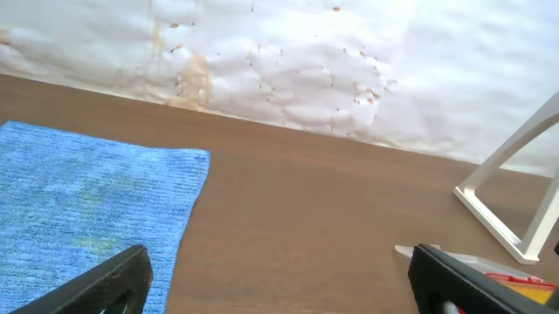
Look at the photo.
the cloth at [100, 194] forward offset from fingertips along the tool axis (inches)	7.6
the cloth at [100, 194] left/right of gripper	left
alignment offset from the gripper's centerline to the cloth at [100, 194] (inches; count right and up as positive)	[-8.6, -4.5]
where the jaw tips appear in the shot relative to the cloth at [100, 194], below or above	below
